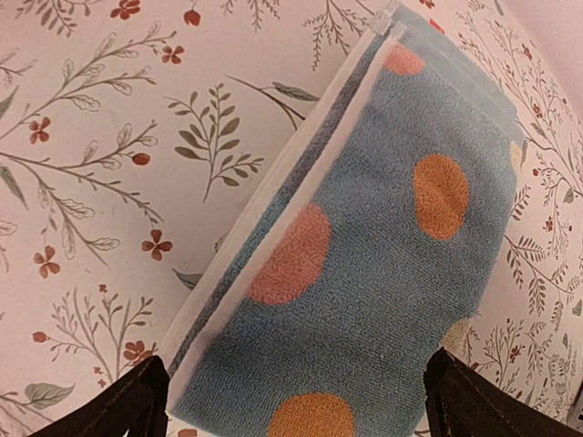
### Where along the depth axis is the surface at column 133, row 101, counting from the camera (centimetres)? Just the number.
12.5

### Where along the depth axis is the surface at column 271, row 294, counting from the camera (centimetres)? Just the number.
12.0

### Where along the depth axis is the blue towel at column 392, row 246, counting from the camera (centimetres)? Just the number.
13.6

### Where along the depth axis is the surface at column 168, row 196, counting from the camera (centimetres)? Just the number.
12.6

